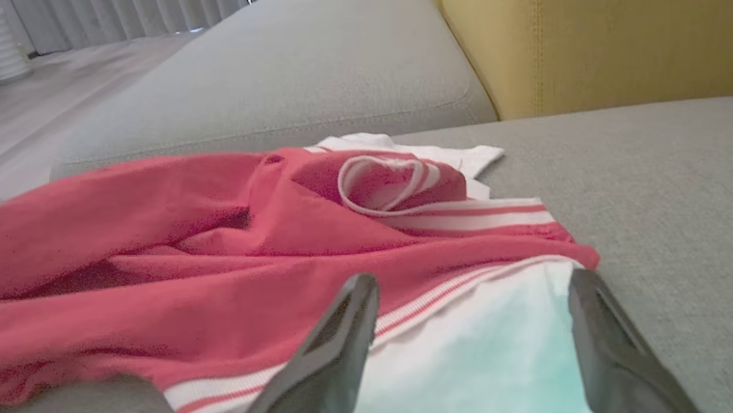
Tell me if pixel [245, 344] is beyond 400 mm from the camera. Format: JSON -> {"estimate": false}
How far back is pixel [530, 167] relative to pixel [663, 318], as seen by the camera in millimetres? Format: JSON -> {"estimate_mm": 126}
Is pixel [287, 284] or pixel [398, 380] the nearer one? Format: JSON -> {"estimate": "pixel [398, 380]"}
how far apart pixel [530, 167] and pixel [663, 318]
Give it in millimetres. Format: JSON -> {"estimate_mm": 144}
How far is pixel [23, 382] from me, looking through this camera in millimetres? Format: JSON -> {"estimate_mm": 207}
110 mm: is pixel [218, 242] farther than that from the camera? Format: JSON -> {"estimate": true}
